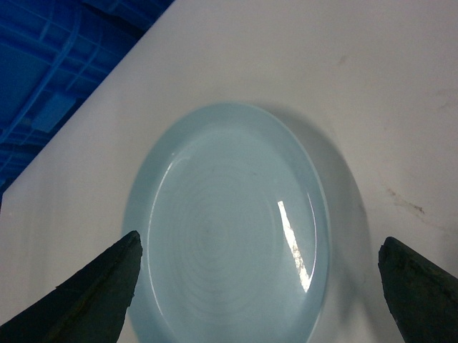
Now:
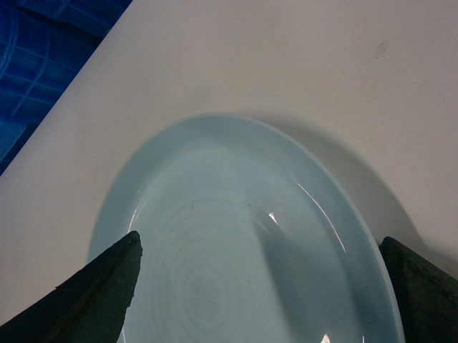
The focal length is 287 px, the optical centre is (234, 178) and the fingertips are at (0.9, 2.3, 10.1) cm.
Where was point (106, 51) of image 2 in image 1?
[148, 42]
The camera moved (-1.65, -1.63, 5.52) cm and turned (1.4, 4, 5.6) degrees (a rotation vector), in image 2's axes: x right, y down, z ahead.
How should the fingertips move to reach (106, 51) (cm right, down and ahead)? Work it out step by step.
Same point in image 1: (148, 42)
Lens distortion: small
Corrected for the turn = (148, 42) rotated by (-1.4, -4, -5.6) degrees = (114, 57)
Shift in x = 114 - 106 = 8 px, too small to triangulate
Estimated depth ≈ 27.5 cm
Right of the camera ≈ -12.4 cm
Down from the camera ≈ -12.4 cm
Offset = (right, down, depth) - fingertips = (-12.4, -12.4, 27.5) - (0.9, 2.3, 10.1) = (-13.3, -14.7, 17.4) cm
Between the fingers? no
